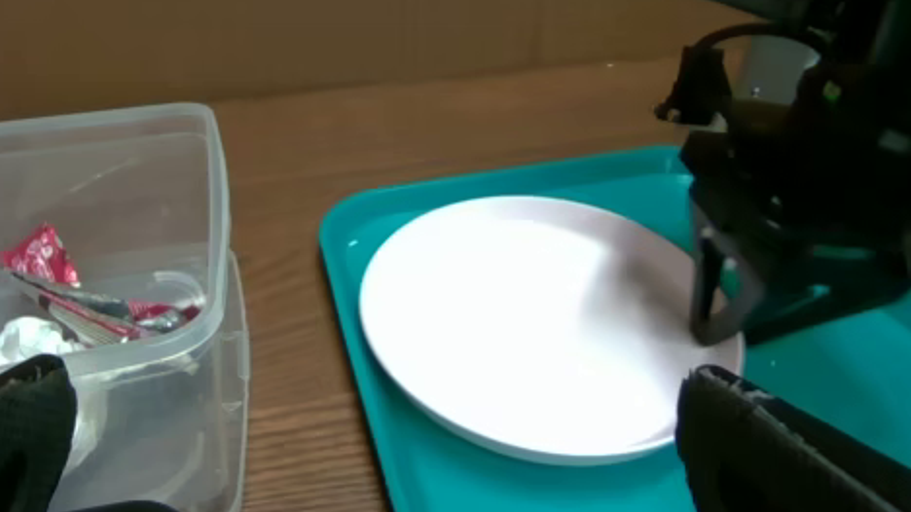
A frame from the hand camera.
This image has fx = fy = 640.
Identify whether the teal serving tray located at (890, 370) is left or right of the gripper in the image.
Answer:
right
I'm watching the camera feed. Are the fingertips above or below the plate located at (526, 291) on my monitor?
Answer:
below
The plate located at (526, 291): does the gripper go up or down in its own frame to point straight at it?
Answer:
down
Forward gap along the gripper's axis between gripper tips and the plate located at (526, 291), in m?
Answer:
0.218 m
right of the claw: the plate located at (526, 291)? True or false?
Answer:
true
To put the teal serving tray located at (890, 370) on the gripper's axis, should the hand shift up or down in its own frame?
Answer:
down
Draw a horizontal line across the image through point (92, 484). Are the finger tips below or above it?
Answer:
above
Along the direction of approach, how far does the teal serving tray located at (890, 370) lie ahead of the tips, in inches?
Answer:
6.3 in
